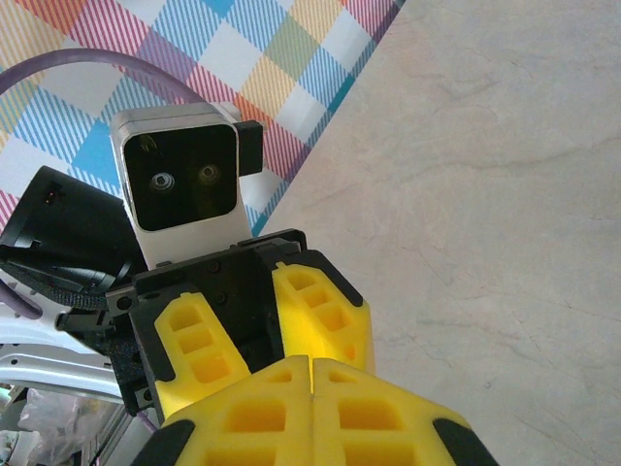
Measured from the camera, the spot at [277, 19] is 0.701 meters away.
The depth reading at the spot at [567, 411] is 0.281 meters.
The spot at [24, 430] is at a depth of 1.012 meters.
